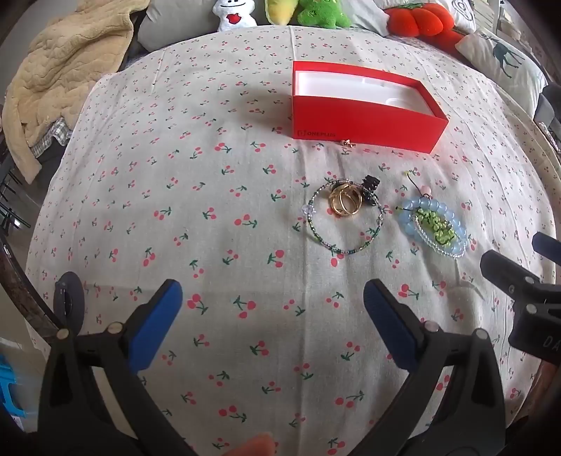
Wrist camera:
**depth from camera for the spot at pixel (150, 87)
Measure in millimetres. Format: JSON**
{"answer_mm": 343}

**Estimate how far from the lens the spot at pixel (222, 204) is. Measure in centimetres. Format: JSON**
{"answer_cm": 18.2}

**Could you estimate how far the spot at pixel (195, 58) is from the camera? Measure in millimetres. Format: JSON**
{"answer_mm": 334}

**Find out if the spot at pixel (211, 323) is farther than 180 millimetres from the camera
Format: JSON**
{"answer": false}

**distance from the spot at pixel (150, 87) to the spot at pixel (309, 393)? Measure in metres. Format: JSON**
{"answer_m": 0.541}

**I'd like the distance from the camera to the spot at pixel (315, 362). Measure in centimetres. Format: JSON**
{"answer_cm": 11.5}

